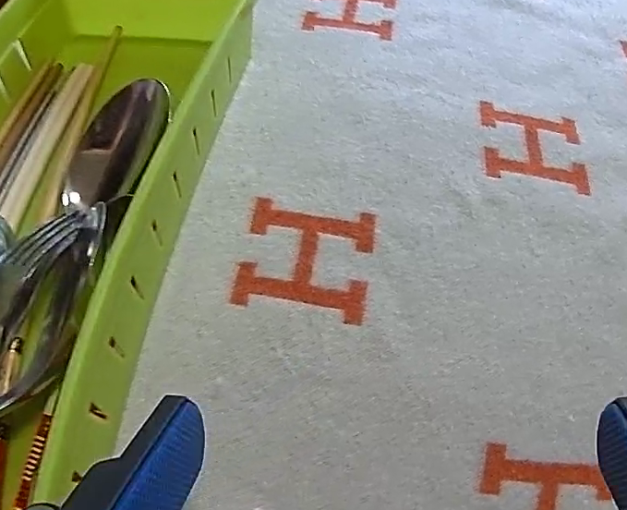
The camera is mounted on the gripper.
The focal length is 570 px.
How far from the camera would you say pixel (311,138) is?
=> Somewhere near 22.9 cm.
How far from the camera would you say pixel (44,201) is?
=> Somewhere near 20.8 cm.
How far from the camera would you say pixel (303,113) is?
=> Somewhere near 23.6 cm.
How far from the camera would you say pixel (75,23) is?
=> Somewhere near 26.0 cm.
